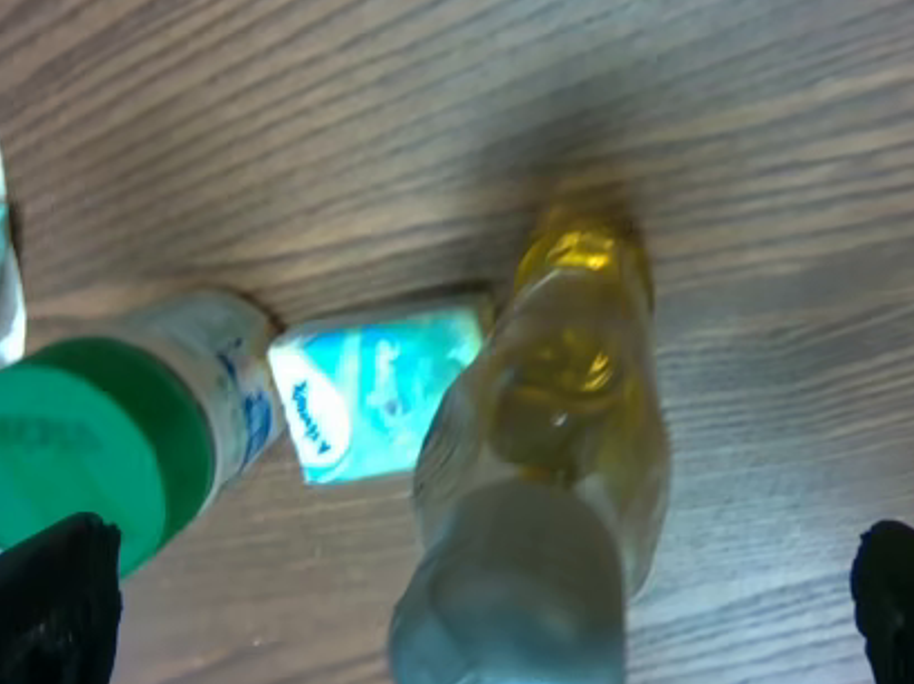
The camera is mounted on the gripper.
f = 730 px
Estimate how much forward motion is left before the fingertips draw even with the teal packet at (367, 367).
5.1 inches.

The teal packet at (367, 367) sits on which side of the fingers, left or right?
Left.

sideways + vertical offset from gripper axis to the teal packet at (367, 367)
1.8 inches to the left, then 1.9 inches down.

